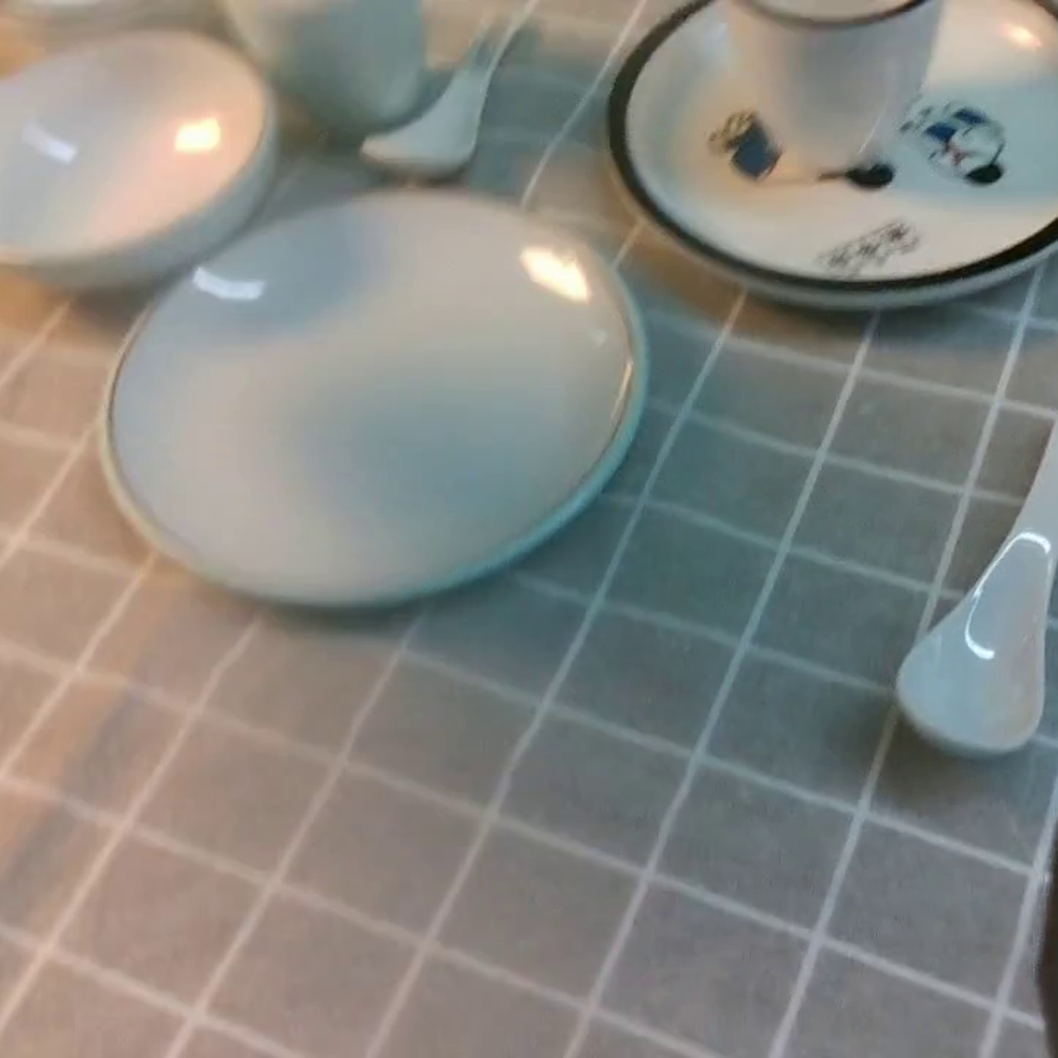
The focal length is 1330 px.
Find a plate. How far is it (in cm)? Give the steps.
Location: (372, 409)
Edges: (108, 471), (642, 328)
Size in pixels = √((642 − 108)² + (471 − 328)²) = 553 px
Actual size ≈ 17.5 cm
Distance from the camera = focal length × actual size ÷ size in pixels = 1330 × 17.5 ÷ 553 = 42.1 cm
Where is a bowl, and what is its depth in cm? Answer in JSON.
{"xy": [124, 134], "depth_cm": 54.0}
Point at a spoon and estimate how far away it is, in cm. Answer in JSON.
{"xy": [973, 663], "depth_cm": 36.9}
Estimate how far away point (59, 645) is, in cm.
41.2
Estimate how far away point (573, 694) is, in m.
0.39
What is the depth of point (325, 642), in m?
0.41
